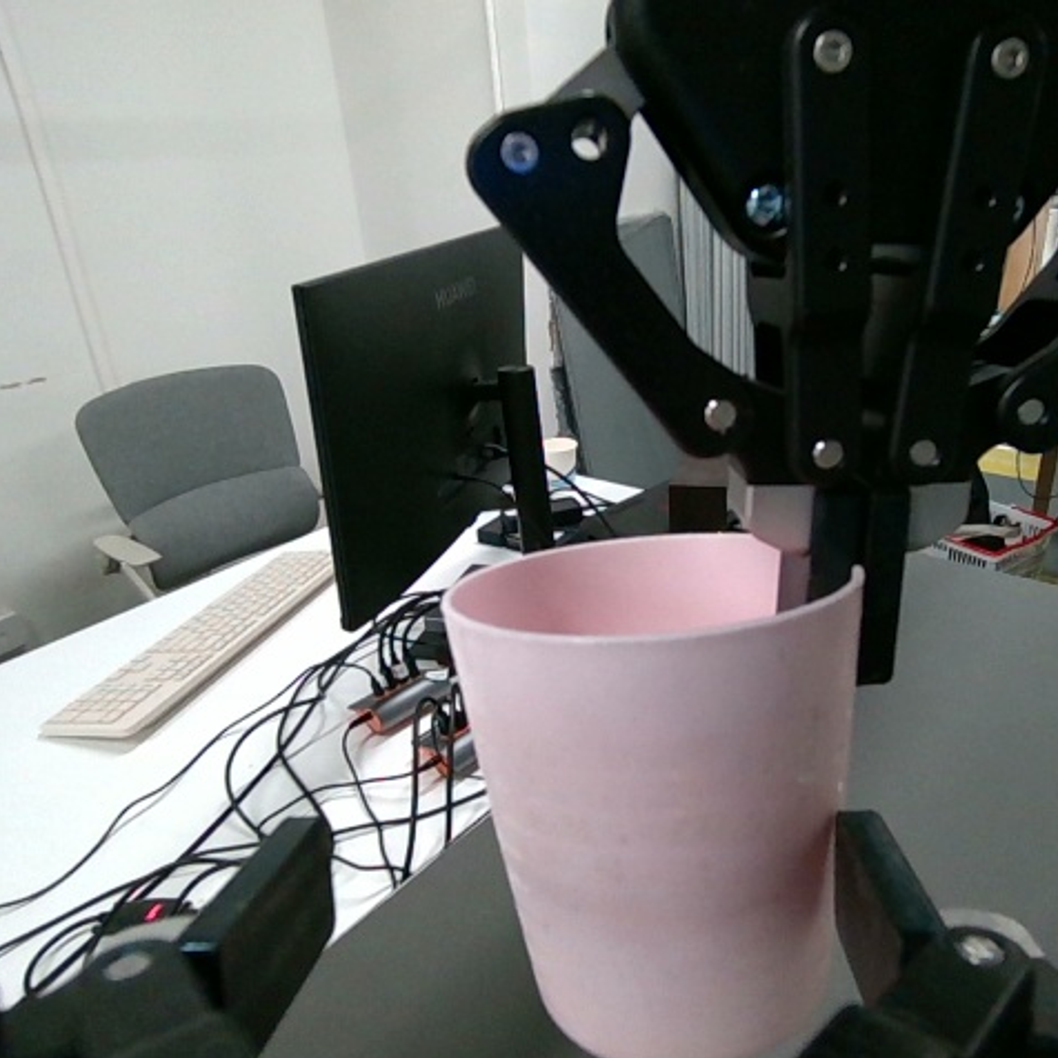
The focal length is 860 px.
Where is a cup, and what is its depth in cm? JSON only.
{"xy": [661, 721], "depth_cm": 12.4}
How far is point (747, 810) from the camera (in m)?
0.132
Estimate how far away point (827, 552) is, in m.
0.153
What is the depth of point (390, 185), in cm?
242.1
